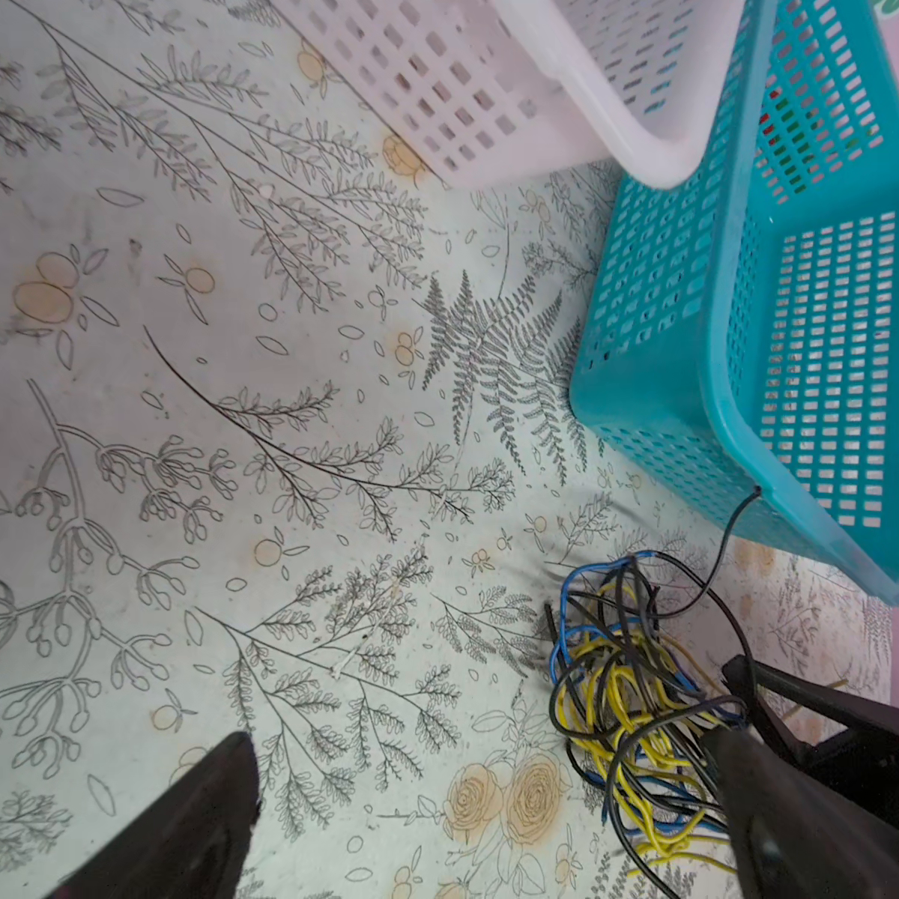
Question: Do the fingers need to come up or go down in the wrist cam's view to aim at the white basket at (615,51)?
a. up
b. down
Answer: a

Question: Can you confirm the blue basket at (745,376) lies to the right of the end effector?
a. Yes
b. No
Answer: a

Question: What's the approach-axis offset to the white basket at (615,51) from the fingertips?
a. 0.215 metres
b. 0.359 metres
Answer: a

Question: How far forward of the tool tip is the blue basket at (745,376), along the tool axis?
a. 0.335 metres
b. 0.747 metres
c. 0.500 metres
d. 0.224 metres
Answer: a

